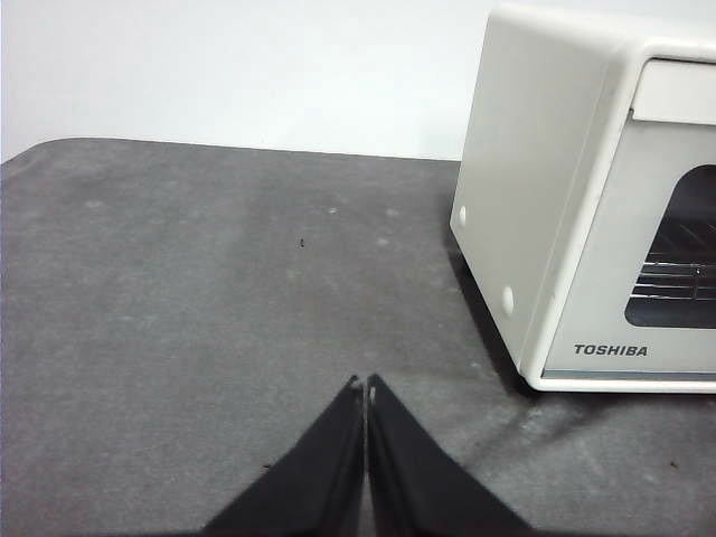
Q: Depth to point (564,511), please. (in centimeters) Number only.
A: 24.8
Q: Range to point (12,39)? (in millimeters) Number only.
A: 619
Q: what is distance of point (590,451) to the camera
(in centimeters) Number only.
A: 28.1
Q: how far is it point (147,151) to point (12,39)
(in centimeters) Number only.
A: 20.1
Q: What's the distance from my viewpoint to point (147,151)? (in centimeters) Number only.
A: 66.1
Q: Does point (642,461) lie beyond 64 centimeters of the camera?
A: No.
